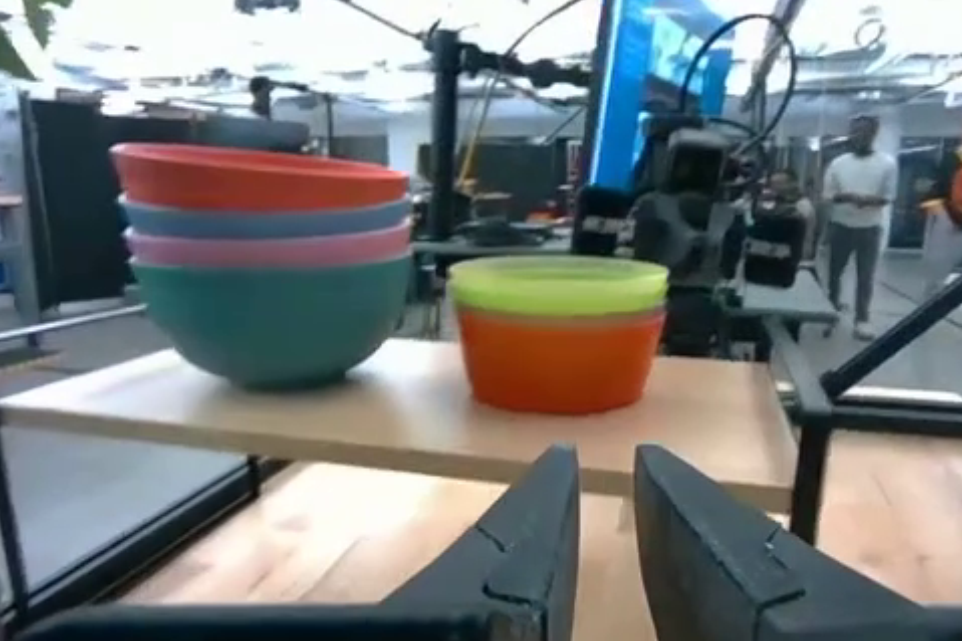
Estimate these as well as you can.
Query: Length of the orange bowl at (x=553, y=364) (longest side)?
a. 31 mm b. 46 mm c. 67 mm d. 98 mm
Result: d
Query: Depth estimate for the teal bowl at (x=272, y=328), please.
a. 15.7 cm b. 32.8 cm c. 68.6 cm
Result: b
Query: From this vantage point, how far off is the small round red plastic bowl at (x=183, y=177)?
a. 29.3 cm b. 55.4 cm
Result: a
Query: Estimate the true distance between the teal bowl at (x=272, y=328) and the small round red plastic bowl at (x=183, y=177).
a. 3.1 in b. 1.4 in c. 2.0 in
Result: a
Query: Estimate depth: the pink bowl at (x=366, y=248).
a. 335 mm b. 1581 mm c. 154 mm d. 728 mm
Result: a
